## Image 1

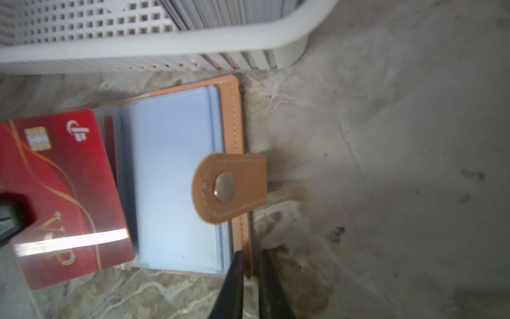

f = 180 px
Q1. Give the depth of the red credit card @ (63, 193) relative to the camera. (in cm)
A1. 10.1 cm

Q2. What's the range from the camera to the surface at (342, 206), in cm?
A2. 8.6 cm

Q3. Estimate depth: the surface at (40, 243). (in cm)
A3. 10.0 cm

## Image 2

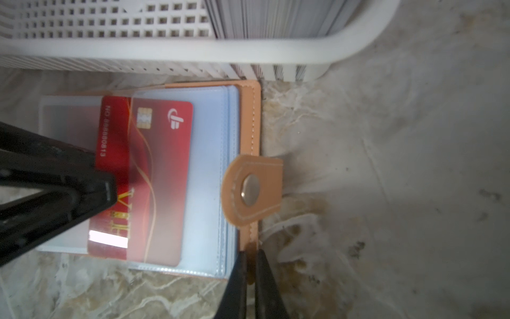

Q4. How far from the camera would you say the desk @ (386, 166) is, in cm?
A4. 8.5 cm

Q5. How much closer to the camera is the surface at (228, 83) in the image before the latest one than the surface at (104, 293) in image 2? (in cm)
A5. 2.4 cm

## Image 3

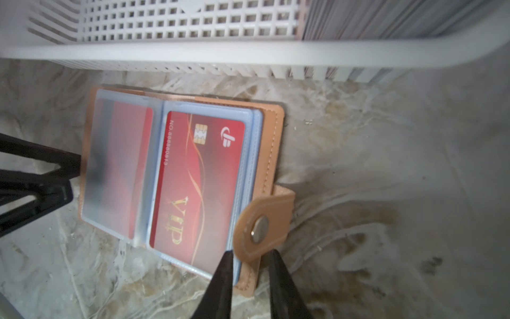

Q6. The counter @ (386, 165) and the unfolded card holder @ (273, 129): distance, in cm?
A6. 5.7 cm

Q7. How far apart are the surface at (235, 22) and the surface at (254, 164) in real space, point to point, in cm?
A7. 8.1 cm

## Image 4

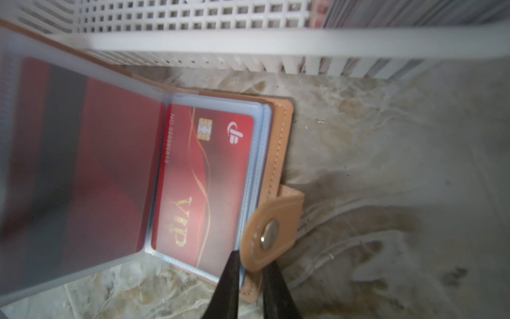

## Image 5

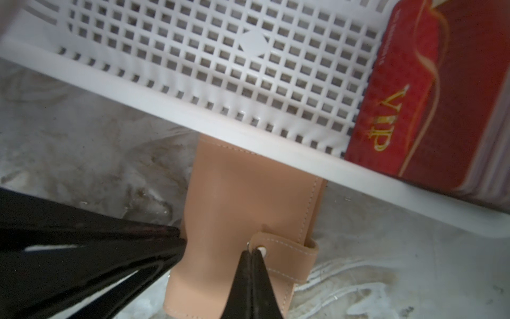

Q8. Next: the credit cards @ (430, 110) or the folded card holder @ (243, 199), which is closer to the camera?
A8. The credit cards

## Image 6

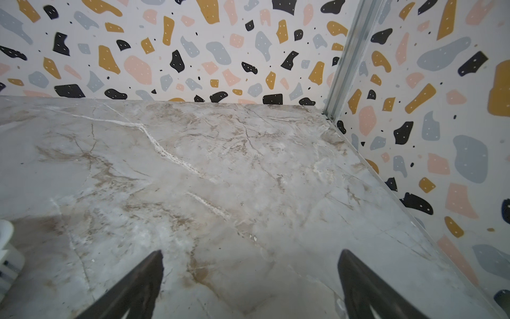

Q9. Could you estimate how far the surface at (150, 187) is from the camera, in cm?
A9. 24.1 cm

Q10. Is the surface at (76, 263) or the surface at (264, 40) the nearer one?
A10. The surface at (76, 263)

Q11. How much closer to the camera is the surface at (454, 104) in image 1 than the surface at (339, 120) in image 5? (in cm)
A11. 3.2 cm

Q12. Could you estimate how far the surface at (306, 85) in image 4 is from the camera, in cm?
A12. 9.3 cm

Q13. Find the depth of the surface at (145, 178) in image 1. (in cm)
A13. 10.9 cm

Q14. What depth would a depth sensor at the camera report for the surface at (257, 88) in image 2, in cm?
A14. 9.7 cm

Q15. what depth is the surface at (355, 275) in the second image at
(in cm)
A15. 8.7 cm

